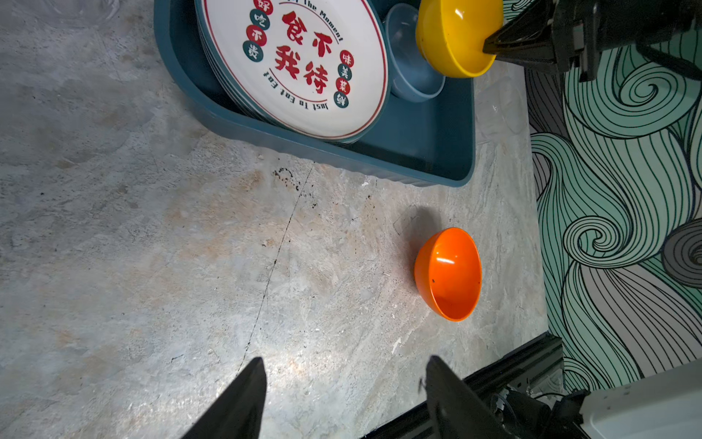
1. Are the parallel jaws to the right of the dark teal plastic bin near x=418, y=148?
No.
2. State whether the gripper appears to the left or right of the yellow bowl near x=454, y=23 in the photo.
Left.
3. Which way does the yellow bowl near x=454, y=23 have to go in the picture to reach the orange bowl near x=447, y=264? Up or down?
Down.
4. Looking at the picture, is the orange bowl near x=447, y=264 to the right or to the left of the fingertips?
Right.
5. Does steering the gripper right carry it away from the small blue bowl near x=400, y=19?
No.
